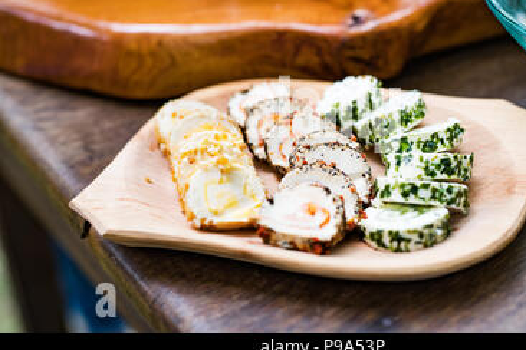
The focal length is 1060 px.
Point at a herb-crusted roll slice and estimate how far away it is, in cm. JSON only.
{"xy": [423, 192], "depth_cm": 55.4}
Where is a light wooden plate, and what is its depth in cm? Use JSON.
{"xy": [472, 235], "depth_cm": 54.2}
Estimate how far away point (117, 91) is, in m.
0.728
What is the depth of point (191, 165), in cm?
58.1
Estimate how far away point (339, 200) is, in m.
0.547
